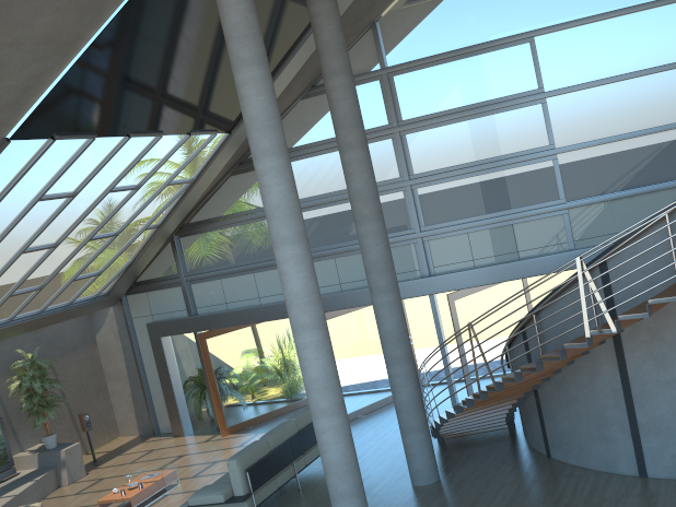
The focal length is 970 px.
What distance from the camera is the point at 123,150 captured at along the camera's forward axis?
44.4 ft

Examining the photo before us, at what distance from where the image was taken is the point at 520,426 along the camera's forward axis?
14074 millimetres

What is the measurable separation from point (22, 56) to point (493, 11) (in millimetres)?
7898

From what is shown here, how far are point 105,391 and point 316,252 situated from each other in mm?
6122

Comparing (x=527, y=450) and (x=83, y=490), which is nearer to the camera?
(x=527, y=450)

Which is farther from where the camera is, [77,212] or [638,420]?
[77,212]

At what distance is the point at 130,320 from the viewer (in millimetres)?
19610

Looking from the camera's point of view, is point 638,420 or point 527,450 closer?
point 638,420

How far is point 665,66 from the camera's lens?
14.6m

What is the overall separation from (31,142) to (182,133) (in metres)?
3.16

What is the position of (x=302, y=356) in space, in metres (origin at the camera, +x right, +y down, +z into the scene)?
(-0.37, 1.08, 10.17)

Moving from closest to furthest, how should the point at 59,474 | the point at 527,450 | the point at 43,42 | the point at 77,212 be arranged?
the point at 43,42 → the point at 527,450 → the point at 77,212 → the point at 59,474

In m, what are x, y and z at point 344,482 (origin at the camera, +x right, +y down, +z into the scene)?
(0.06, 2.42, 10.19)

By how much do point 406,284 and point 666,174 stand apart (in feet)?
14.8

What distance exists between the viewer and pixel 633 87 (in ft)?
48.4

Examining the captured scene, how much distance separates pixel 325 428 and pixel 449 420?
2630 millimetres

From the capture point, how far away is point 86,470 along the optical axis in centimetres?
1786

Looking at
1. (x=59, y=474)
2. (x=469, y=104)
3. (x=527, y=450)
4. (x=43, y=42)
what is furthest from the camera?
(x=59, y=474)

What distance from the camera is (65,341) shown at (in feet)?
63.5

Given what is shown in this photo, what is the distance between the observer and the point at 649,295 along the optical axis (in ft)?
33.7

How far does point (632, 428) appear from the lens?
10.7 m

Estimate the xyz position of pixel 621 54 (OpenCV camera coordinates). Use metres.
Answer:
(4.37, -3.08, 14.77)

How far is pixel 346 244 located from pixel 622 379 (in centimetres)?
695
